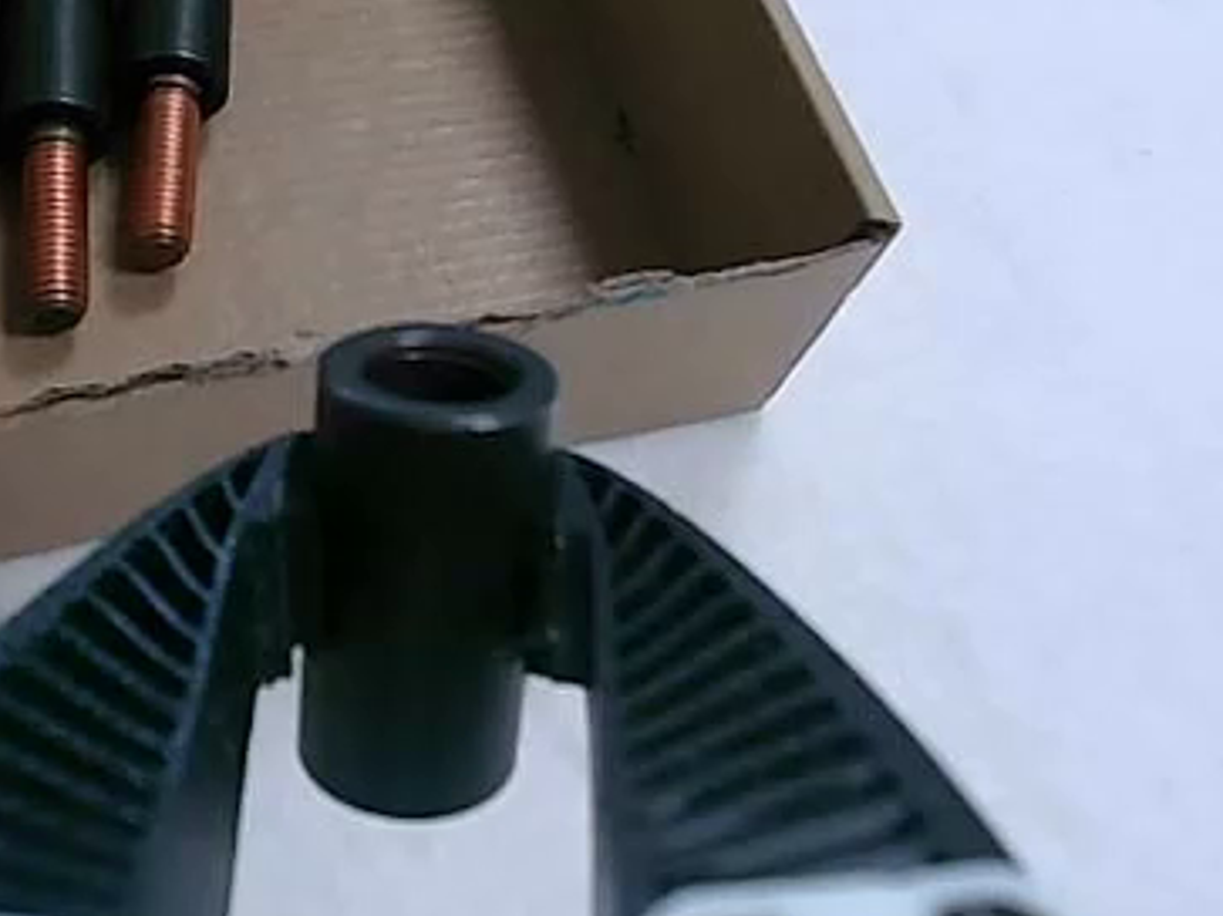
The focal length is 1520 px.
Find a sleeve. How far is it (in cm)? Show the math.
Location: (429, 594)
Edge pixels: (441, 328), (441, 816)
Span in pixels = 816 - 328 = 488 px
Physical span: about 4.2 cm
Distance from the camera = focal length * physical span / span in pixels = 1520 * 4.2 / 488 = 13.1 cm
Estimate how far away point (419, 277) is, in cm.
23.9
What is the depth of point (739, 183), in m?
0.23
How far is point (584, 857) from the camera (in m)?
0.20
